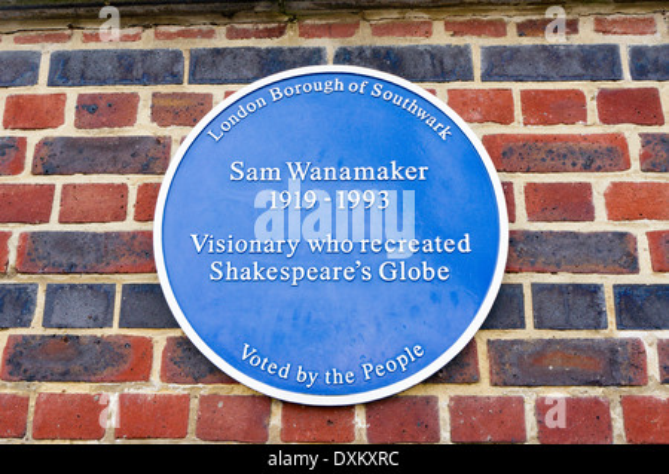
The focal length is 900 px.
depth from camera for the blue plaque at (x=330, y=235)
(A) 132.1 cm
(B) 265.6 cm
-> (A)
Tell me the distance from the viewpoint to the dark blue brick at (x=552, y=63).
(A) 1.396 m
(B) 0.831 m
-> (A)
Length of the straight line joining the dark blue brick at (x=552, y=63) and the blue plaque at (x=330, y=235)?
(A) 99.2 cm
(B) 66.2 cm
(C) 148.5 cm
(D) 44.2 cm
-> (D)
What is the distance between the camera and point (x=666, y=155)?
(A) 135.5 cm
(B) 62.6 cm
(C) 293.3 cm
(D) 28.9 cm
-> (A)
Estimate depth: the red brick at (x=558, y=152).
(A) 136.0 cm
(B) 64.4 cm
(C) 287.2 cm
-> (A)
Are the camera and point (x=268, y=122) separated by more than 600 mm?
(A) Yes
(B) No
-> (A)
